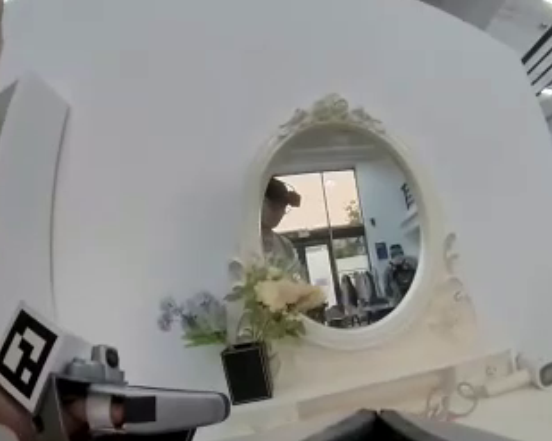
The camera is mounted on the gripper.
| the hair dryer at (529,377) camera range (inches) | 14 |
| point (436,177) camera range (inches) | 28 |
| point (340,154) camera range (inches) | 32 |
